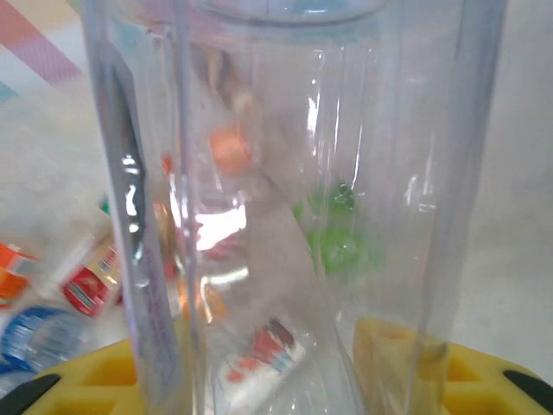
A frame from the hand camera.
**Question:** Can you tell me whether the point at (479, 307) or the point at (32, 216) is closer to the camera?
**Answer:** That's the point at (479, 307).

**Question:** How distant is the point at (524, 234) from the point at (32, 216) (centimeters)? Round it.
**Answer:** Just about 63 centimetres.

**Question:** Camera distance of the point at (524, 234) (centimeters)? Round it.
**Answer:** 29 centimetres or so.

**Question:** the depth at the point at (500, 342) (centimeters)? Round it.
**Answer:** Close to 26 centimetres.

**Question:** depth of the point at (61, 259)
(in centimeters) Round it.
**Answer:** 46 centimetres from the camera.

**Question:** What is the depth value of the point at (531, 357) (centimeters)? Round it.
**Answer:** Roughly 26 centimetres.

